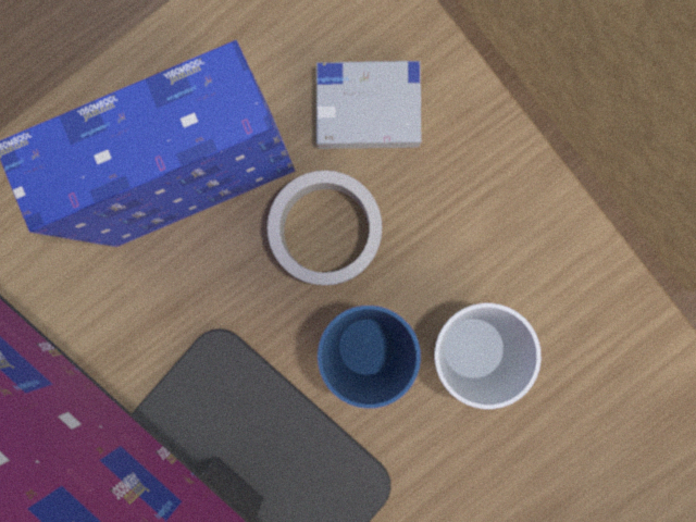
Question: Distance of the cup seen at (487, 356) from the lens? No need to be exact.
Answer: The cup seen at (487, 356) sits 0.77 m from the camera.

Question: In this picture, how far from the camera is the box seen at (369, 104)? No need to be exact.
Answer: Measured from the camera, the box seen at (369, 104) is 0.75 m away.

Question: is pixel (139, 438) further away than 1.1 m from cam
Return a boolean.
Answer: False

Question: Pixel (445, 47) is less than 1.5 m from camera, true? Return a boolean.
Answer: True

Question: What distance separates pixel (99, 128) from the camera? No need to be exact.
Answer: Pixel (99, 128) is at a depth of 0.57 m.

